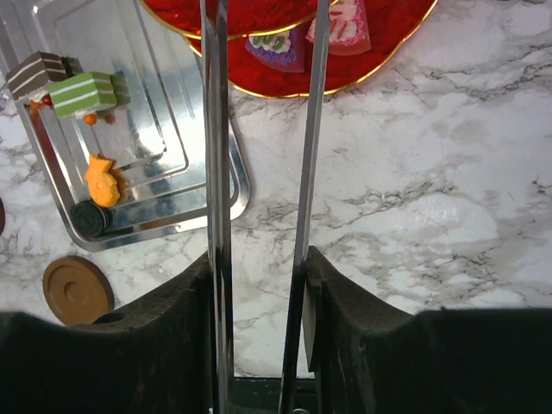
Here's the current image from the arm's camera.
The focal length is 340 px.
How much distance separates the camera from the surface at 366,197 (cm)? 33.0
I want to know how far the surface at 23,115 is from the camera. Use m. 0.405
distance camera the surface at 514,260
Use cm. 30.8
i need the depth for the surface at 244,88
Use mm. 300
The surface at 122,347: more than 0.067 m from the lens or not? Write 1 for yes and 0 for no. 0
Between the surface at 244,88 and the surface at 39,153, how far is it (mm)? 296
